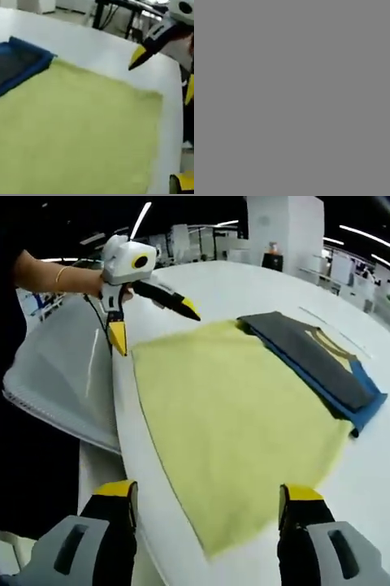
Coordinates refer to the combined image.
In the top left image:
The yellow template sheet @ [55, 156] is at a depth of 19 centimeters.
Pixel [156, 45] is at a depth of 29 centimeters.
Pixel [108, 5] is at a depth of 82 centimeters.
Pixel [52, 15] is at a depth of 406 centimeters.
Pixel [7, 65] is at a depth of 31 centimeters.
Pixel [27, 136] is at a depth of 20 centimeters.
